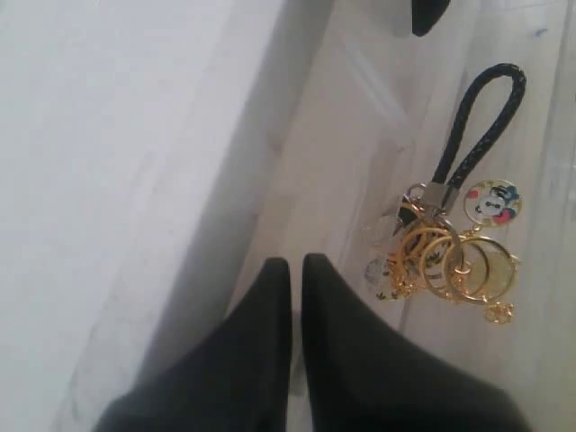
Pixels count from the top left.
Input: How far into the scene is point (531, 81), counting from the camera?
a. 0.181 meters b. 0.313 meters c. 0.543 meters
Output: b
